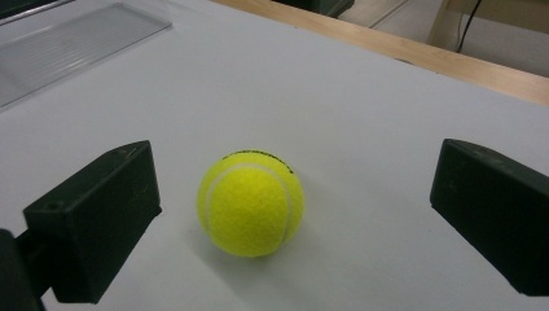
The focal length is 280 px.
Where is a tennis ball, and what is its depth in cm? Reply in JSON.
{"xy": [250, 200], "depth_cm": 15.0}
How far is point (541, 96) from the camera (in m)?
0.326
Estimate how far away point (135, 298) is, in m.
0.176
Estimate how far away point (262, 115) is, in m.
0.288
